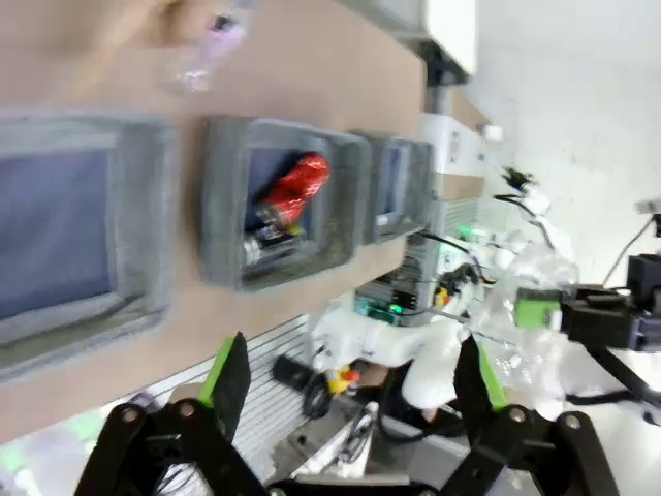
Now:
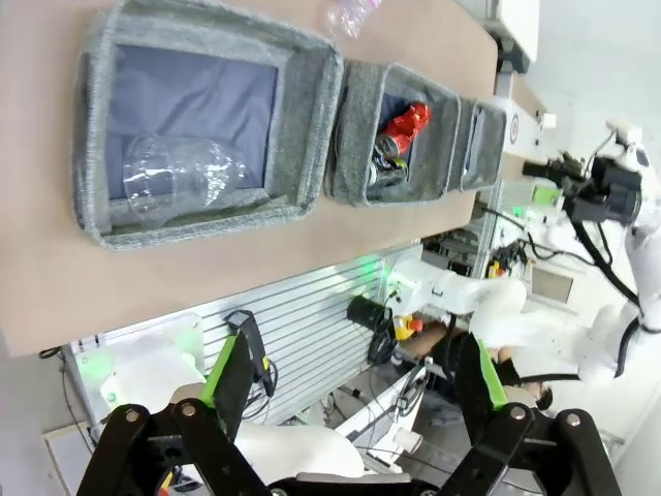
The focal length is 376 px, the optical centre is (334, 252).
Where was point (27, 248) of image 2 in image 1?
out of view
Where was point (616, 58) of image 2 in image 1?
[562, 62]
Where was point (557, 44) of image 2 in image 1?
[499, 53]
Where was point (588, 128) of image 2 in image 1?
[535, 136]
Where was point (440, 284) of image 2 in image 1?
[370, 339]
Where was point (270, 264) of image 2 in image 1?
[143, 366]
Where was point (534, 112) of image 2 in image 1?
[475, 126]
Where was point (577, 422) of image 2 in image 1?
on the gripper
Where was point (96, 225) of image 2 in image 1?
out of view
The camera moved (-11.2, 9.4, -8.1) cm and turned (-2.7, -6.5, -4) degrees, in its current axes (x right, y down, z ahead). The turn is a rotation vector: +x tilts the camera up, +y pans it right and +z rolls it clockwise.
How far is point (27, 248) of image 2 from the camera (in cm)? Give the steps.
In image 1: out of view, so can't triangulate
Depth: about 27.3 cm
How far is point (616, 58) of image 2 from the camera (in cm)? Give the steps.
In image 1: (562, 62)
Lens distortion: too large to triangulate
Depth: about 235.6 cm
